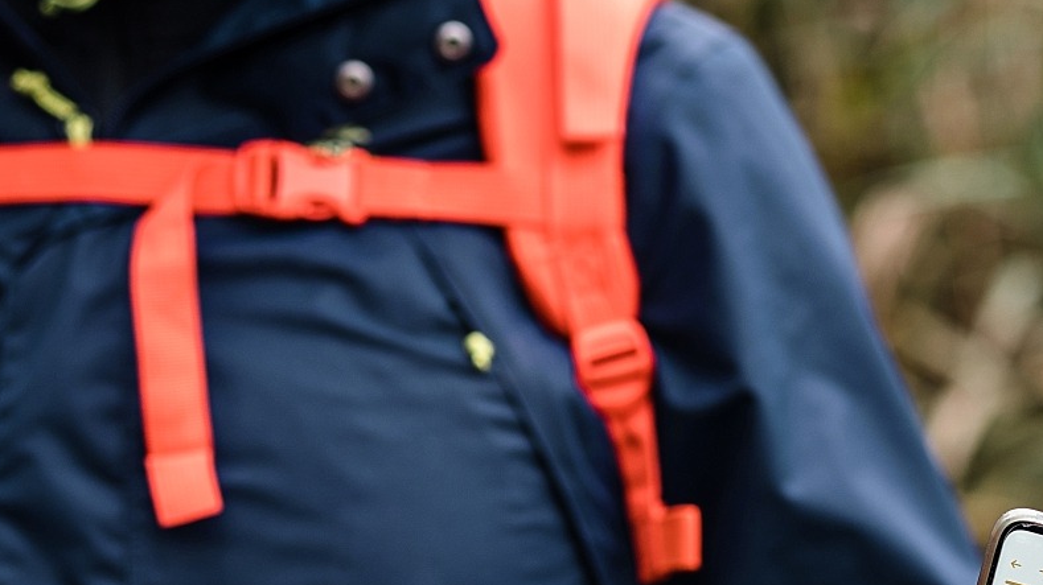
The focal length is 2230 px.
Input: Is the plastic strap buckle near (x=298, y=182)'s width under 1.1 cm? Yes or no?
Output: No
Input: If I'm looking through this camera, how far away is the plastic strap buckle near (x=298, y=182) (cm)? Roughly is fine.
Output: 82
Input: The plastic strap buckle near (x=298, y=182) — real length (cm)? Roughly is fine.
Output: 5
